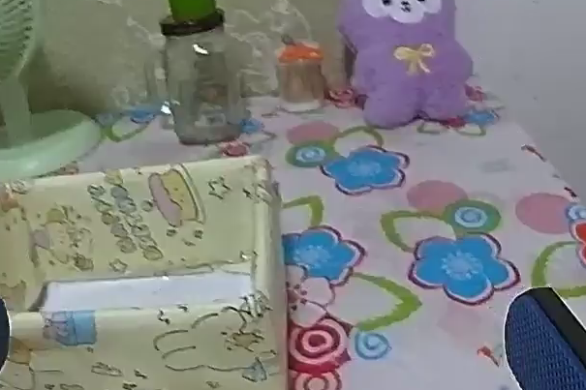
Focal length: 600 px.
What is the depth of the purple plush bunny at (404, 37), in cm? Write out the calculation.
Physical span ~ 11.8 cm
Edges: (353, 49), (454, 27)
Span in pixels = sqrt((454 - 353)**2 + (49 - 27)**2) = 103 px
Distance = focal length * physical span / span in pixels = 600 * 11.8 / 103 = 68.7 cm
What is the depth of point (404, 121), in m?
0.636
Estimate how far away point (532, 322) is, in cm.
9.5
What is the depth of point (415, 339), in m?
0.348
